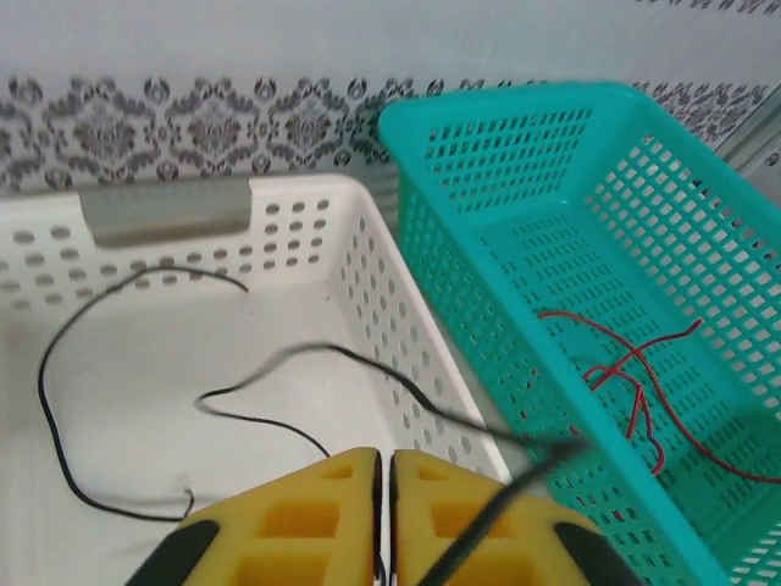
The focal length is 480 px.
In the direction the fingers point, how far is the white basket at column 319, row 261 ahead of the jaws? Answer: 22.3 cm
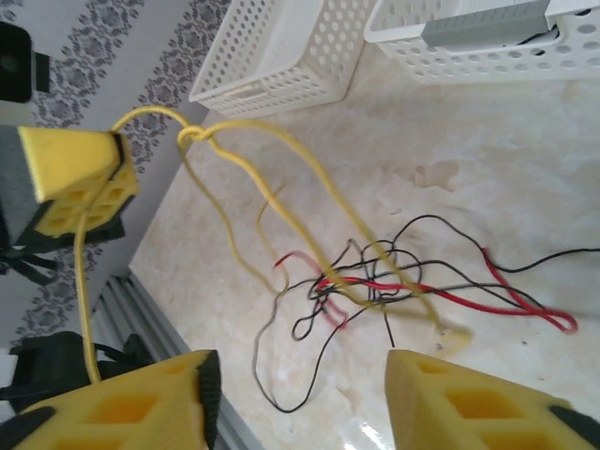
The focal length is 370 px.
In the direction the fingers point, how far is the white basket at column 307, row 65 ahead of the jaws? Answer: 34.3 cm
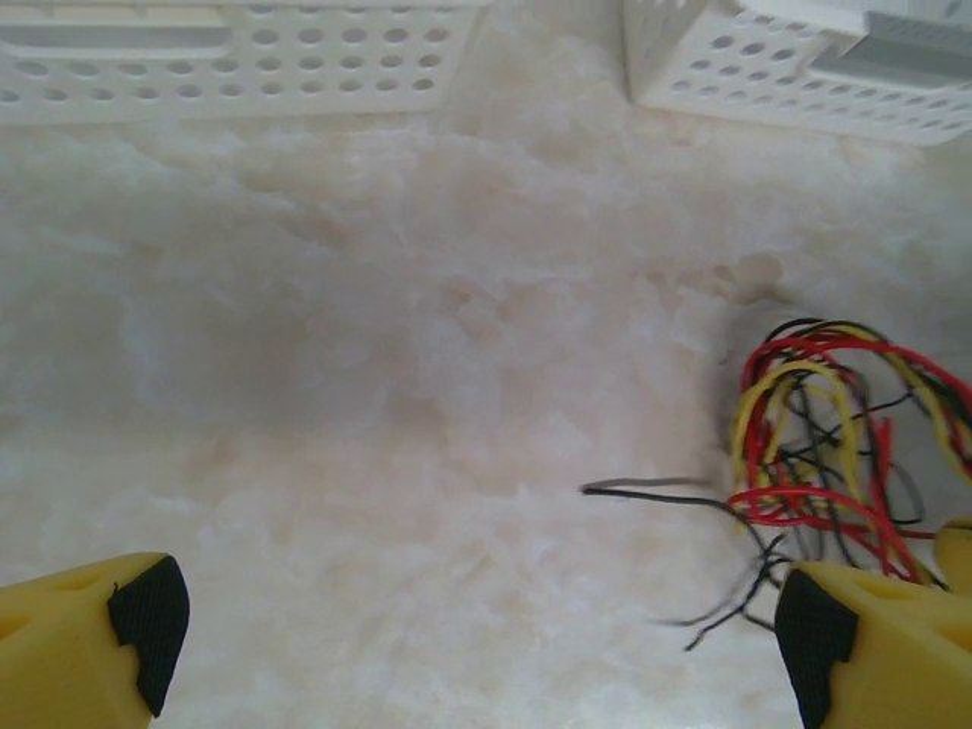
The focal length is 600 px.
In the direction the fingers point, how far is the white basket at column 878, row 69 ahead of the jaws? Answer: 21.3 cm
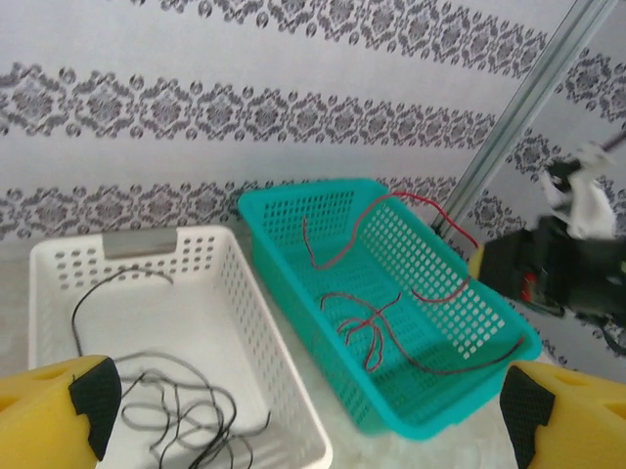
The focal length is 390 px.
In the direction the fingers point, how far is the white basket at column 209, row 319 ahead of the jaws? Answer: 30.6 cm
